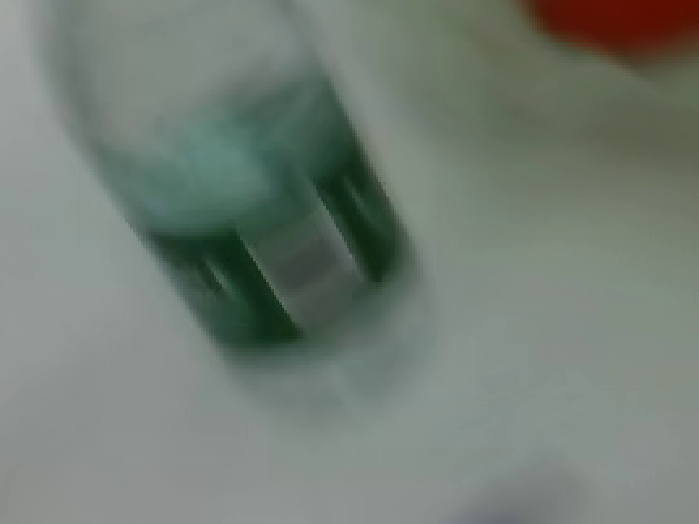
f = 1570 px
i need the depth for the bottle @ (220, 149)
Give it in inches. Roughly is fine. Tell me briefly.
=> The depth is 14 inches.
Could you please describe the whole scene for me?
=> The photo is very blurry and shows a clear container with a dark green band and a pale panel, on a whitish surface. Part of something red appears at the top right, and a dark smudge is at the bottom edge.
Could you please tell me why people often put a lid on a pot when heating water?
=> A lid keeps heat in, so the water boils faster.
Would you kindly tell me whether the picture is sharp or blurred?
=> The picture is blurred.
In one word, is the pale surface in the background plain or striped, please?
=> Plain
